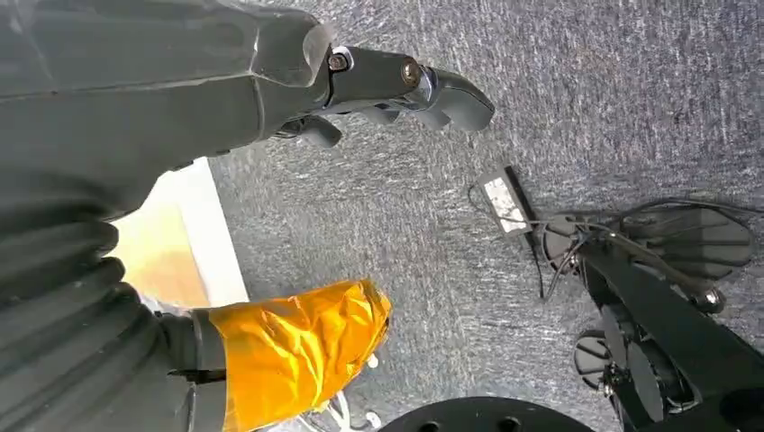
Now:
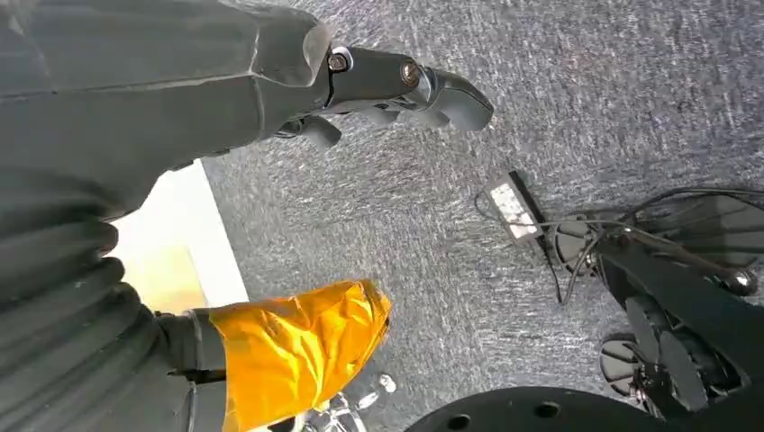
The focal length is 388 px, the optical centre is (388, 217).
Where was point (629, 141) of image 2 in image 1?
[624, 147]
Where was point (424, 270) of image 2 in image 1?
[414, 255]
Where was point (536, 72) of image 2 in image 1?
[540, 69]
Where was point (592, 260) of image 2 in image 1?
[576, 261]
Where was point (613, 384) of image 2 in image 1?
[584, 377]
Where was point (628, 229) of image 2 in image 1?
[613, 235]
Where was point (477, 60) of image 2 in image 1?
[482, 51]
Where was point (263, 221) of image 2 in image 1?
[257, 193]
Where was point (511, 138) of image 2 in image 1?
[509, 133]
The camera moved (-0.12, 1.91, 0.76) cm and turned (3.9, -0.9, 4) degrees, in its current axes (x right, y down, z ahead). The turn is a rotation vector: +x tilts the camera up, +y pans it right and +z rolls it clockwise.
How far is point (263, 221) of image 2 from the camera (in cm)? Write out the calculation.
In image 1: (257, 193)
Lens distortion: small
Without the rotation = (257, 193) rotated by (-3.9, 0.9, -4) degrees = (263, 228)
Disparity in y = 228 - 221 = 7 px, too small to triangulate
Depth by eye ≈ 108.7 cm
